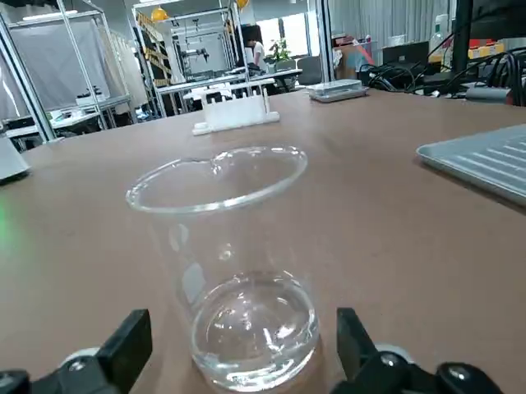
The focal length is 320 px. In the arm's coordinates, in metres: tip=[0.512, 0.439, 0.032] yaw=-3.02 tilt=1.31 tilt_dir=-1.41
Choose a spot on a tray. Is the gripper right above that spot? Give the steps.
Tray: pixel (488, 160)
Spot straight below the gripper: (255, 346)
Offset right in the picture ≈ 0.249 m
Offset up in the picture ≈ 0.205 m
Picture right, in the arm's axes = (cos(yaw), sin(yaw)) = (cos(-3.02), sin(-3.02)) = (-0.993, -0.121)
Picture up, in the arm's axes = (-sin(yaw), cos(yaw)) = (0.121, -0.993)
Move = offset right × picture right + offset up × picture up = 0.249 × (-0.993, -0.121) + 0.205 × (0.121, -0.993) = (-0.222, -0.234) m
New position = tip + move = (0.512, 0.439) + (-0.222, -0.234) = (0.290, 0.205) m
Length of the move = √((-0.222)² + (-0.234)²) = 0.323 m
Lined up (within 0.02 m)? 0.323 ≥ 0.02, so no
